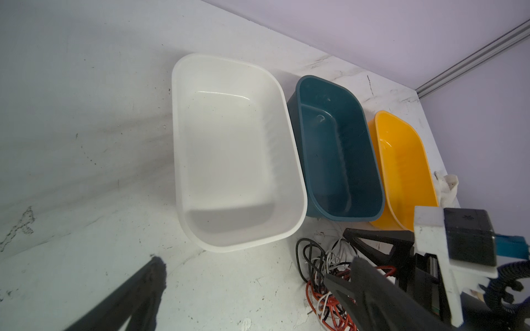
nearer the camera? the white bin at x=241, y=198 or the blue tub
The white bin is nearer.

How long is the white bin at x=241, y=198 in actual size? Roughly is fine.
246 mm, roughly.

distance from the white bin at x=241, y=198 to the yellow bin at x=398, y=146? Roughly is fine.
Estimated: 438 mm.

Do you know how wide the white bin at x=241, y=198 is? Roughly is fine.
Around 162 mm across.

